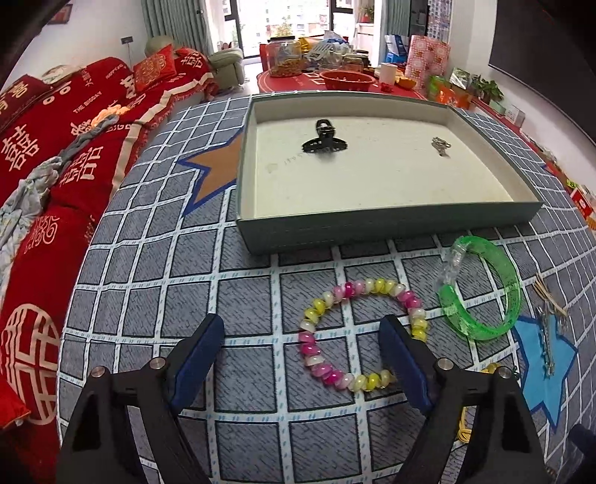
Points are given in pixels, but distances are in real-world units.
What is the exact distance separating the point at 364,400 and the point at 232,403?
6.8cm

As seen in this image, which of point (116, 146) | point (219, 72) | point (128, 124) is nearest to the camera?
point (116, 146)

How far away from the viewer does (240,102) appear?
31.6cm

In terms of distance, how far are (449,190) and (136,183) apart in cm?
32.9

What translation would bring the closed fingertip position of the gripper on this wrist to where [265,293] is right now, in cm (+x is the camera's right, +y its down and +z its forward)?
(-2.1, -1.2, 0.2)

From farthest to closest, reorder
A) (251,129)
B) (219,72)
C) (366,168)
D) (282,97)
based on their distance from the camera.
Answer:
(219,72)
(282,97)
(251,129)
(366,168)

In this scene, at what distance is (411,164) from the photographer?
194 millimetres

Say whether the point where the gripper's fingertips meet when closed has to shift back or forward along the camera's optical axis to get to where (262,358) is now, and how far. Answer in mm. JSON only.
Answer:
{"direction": "back", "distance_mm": 19}

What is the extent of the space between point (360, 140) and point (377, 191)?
0.08 metres

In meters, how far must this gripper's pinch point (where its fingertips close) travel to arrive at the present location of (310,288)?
0.02

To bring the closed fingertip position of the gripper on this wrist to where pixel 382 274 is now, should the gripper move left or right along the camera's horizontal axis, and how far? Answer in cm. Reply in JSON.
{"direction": "right", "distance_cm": 5.1}

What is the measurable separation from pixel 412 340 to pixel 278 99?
0.921ft

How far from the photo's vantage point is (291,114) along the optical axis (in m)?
0.25

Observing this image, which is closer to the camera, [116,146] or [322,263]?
[322,263]

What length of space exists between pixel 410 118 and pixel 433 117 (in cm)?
4.2

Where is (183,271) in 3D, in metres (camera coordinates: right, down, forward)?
(-0.080, 0.011, 0.143)

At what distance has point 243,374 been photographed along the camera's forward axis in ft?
0.35

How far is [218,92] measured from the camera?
1.75m

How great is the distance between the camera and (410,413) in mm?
89

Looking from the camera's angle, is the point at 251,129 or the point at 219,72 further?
the point at 219,72

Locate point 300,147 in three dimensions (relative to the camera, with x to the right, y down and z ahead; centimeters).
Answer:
(-0.1, -10.6, 21.0)

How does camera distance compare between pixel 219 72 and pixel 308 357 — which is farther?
pixel 219 72

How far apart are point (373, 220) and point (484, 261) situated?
0.340ft

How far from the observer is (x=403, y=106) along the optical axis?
0.808ft

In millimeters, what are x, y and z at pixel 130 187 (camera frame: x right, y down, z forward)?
(-198, -79, 205)

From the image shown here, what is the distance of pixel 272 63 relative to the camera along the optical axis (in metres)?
0.90

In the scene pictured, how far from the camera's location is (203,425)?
9.0 cm
